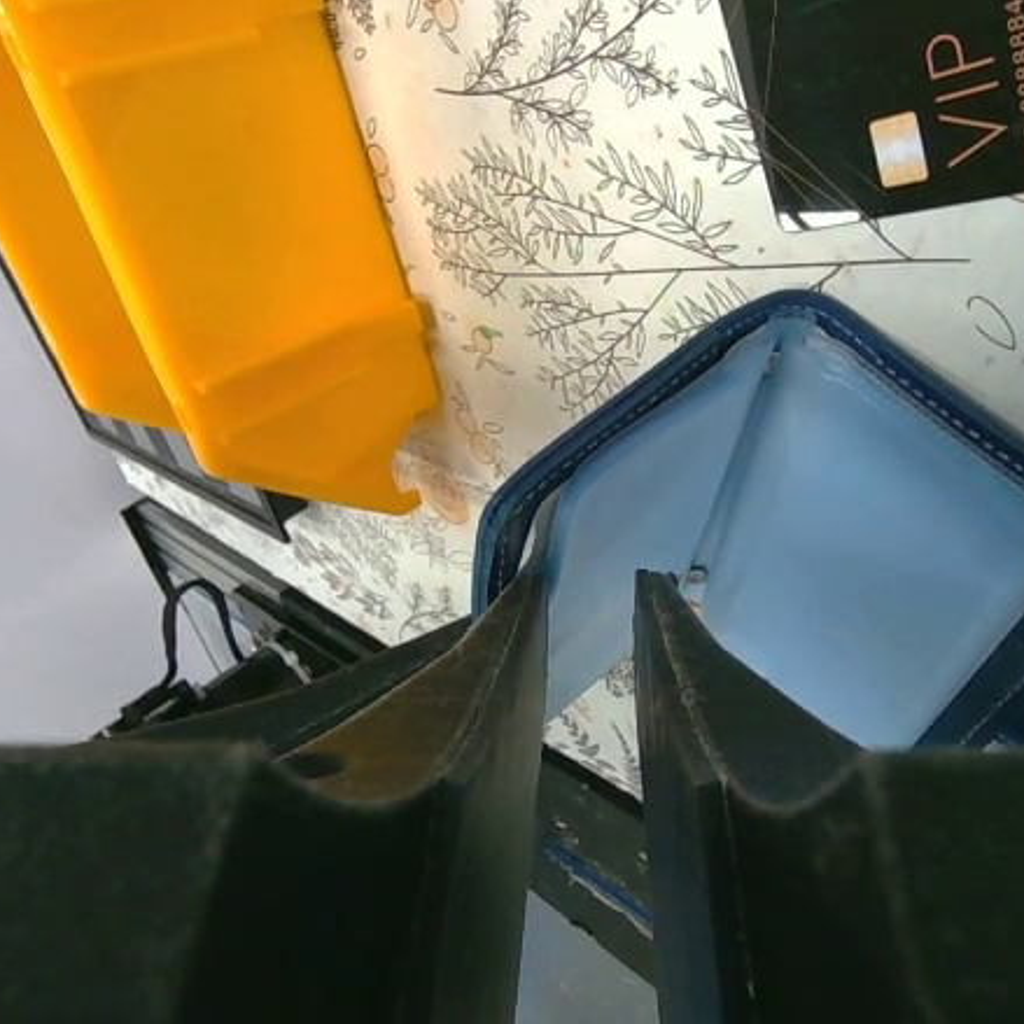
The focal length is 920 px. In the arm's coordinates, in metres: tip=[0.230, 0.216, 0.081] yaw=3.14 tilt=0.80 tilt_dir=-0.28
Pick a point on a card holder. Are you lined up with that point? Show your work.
Card holder: at (868, 539)
Spot straight below the gripper: (797, 446)
Error right in the image ≈ 0.018 m
Error up in the image ≈ -0.014 m
Image right, in the arm's axes = (cos(yaw), sin(yaw)) = (cos(3.14), sin(3.14)) = (-1.000, 0.002)
Image up, in the arm's axes = (-sin(yaw), cos(yaw)) = (-0.002, -1.000)
Move = error right · image right + error up · image up = 0.018 · (-1.000, 0.002) + (-0.014) · (-0.002, -1.000) = (-0.018, 0.014) m
New position = tip + move = (0.230, 0.216) + (-0.018, 0.014) = (0.212, 0.230) m
Length of the move = √((-0.018)² + 0.014²) = 0.023 m
Lined up (within 0.02 m)? 0.023 ≥ 0.02, so no
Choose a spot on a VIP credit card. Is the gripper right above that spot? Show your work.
VIP credit card: at (889, 26)
Spot straight below the gripper: (797, 446)
Error right in the image ≈ -0.001 m
Error up in the image ≈ 0.075 m
Image right, in the arm's axes = (cos(yaw), sin(yaw)) = (cos(3.14), sin(3.14)) = (-1.000, 0.002)
Image up, in the arm's axes = (-sin(yaw), cos(yaw)) = (-0.002, -1.000)
Move = error right · image right + error up · image up = -0.001 · (-1.000, 0.002) + 0.075 · (-0.002, -1.000) = (0.001, -0.075) m
New position = tip + move = (0.230, 0.216) + (0.001, -0.075) = (0.231, 0.141) m
Length of the move = √(0.001² + (-0.075)²) = 0.075 m
Lined up (within 0.02 m)? 0.075 ≥ 0.02, so no
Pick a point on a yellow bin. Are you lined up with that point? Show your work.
Yellow bin: at (164, 33)
Spot straight below the gripper: (797, 446)
Error right in the image ≈ -0.156 m
Error up in the image ≈ 0.059 m
Image right, in the arm's axes = (cos(yaw), sin(yaw)) = (cos(3.14), sin(3.14)) = (-1.000, 0.002)
Image up, in the arm's axes = (-sin(yaw), cos(yaw)) = (-0.002, -1.000)
Move = error right · image right + error up · image up = -0.156 · (-1.000, 0.002) + 0.059 · (-0.002, -1.000) = (0.156, -0.059) m
New position = tip + move = (0.230, 0.216) + (0.156, -0.059) = (0.386, 0.157) m
Length of the move = √(0.156² + (-0.059)²) = 0.167 m
Lined up (within 0.02 m)? 0.167 ≥ 0.02, so no
